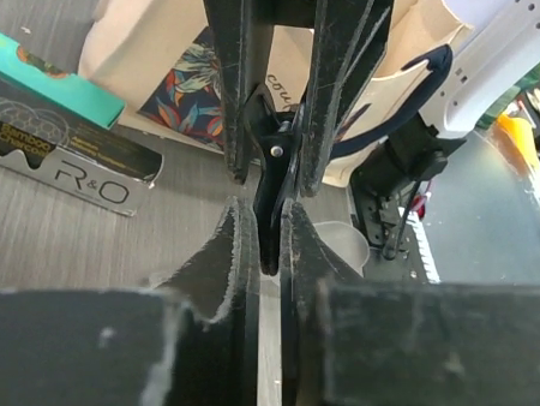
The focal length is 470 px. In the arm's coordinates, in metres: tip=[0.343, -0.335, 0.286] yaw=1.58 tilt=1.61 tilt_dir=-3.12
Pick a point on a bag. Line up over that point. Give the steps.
Bag: at (148, 51)
Spot straight below the gripper: (83, 405)
Offset right in the picture ~ -0.032 m (measured in the arm's xy plane; from this camera angle, the point appears right of the landing spot)
Offset up in the picture ~ 0.259 m
Picture right, in the arm's axes = (cos(yaw), sin(yaw)) = (cos(1.58), sin(1.58)) = (-0.009, 1.000)
Picture up, in the arm's axes = (-sin(yaw), cos(yaw)) = (-1.000, -0.009)
Move = offset right * picture right + offset up * picture up = -0.032 * (-0.009, 1.000) + 0.259 * (-1.000, -0.009) = (-0.259, -0.034) m
Target = tip + move = (0.343, -0.335) + (-0.259, -0.034) = (0.084, -0.369) m
Distance to move = sqrt((-0.259)**2 + (-0.034)**2) = 0.261 m
Lined up before moving (within 0.02 m)? 0.261 >= 0.02, so no
